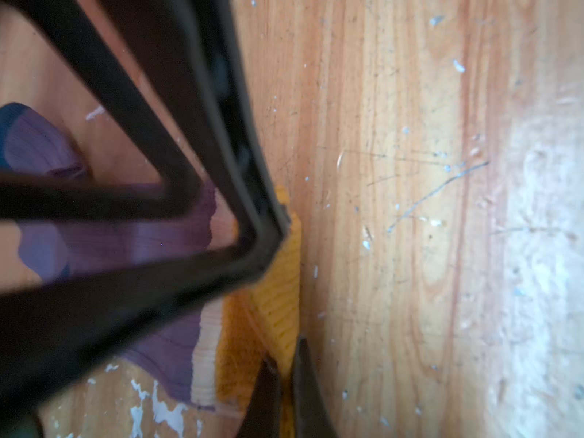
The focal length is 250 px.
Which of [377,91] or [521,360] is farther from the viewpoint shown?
[377,91]

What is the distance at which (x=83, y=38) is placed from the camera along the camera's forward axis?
55mm

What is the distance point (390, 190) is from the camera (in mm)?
91

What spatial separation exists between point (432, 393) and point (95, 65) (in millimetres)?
132

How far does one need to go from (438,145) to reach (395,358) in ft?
0.230

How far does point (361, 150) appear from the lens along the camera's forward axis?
0.096 metres

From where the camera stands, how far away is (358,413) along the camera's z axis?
91 mm

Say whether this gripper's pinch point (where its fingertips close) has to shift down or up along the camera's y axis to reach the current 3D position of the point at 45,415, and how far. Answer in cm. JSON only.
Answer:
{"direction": "down", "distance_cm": 8.2}

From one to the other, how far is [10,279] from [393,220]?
0.315m

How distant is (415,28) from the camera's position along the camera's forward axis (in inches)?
3.60

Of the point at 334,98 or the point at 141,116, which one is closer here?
the point at 141,116

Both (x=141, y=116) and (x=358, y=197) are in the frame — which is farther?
(x=358, y=197)

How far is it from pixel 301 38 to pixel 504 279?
117mm

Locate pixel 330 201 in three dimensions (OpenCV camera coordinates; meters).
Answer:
(0.015, -0.007, 0.100)

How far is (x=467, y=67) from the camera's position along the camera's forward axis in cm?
8.4

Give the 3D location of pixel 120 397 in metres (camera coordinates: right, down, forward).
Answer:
(-0.100, 0.096, 0.141)

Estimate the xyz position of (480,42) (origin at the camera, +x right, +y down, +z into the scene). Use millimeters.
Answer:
(63, -56, 83)

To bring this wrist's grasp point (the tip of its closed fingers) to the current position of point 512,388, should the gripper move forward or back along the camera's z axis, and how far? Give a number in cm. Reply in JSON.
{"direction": "back", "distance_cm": 2.0}

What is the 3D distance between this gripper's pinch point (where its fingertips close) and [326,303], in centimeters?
2.5

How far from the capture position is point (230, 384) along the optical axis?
0.096 m

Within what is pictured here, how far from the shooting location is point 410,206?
0.088 meters

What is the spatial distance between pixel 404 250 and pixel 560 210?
0.139ft

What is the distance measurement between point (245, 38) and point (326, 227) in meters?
0.100

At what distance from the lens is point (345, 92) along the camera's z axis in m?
0.100

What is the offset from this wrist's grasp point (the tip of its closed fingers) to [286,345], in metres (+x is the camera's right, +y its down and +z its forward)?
(0.002, -0.009, -0.012)
